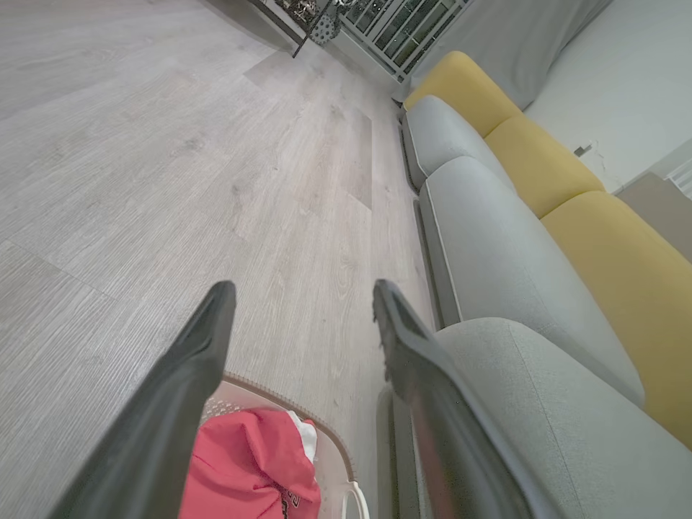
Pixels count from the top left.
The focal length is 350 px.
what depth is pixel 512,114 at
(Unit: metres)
About 2.812 m.
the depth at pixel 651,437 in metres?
About 0.710 m.
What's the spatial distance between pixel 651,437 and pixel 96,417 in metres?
About 0.967 m.
